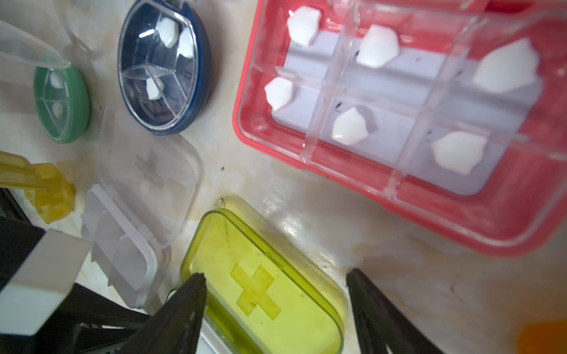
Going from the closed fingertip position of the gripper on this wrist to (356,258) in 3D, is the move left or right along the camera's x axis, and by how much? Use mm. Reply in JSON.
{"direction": "right", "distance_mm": 39}

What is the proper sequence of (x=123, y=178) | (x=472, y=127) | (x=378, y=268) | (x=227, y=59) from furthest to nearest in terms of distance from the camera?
(x=123, y=178)
(x=227, y=59)
(x=378, y=268)
(x=472, y=127)

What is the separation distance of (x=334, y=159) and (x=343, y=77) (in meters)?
0.03

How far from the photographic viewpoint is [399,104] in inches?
3.07

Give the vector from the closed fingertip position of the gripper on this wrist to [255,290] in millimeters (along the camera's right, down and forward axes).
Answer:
(-15, 19, 30)

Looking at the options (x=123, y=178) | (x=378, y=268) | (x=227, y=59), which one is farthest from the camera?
(x=123, y=178)

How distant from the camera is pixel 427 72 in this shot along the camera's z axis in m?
0.07

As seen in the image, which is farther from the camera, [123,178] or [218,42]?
[123,178]

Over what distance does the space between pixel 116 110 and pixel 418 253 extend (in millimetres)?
227

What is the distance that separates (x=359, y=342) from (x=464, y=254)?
0.06 m

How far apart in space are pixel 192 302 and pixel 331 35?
0.396 ft

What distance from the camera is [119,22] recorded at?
151mm

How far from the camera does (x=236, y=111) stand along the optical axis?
0.10m

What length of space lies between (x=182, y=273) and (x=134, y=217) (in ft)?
0.20

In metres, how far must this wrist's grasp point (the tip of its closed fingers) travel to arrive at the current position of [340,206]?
0.05

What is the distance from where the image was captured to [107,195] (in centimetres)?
16.8

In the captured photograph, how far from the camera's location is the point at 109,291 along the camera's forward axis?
0.21m

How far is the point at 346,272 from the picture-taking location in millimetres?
102

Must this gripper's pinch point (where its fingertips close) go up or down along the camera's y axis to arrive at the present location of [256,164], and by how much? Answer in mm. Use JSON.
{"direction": "up", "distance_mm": 55}

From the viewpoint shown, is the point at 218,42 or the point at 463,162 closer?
the point at 463,162

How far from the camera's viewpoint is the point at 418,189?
0.08m

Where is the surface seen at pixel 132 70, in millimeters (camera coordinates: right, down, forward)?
(-96, -63, 131)

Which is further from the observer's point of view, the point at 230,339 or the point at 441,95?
the point at 230,339

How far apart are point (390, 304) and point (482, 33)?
0.09 meters

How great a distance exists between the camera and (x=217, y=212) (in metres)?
0.13

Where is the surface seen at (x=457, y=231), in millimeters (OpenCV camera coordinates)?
(61, 18, 67)

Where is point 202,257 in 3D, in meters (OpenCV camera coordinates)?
(-0.054, 0.057, 0.142)
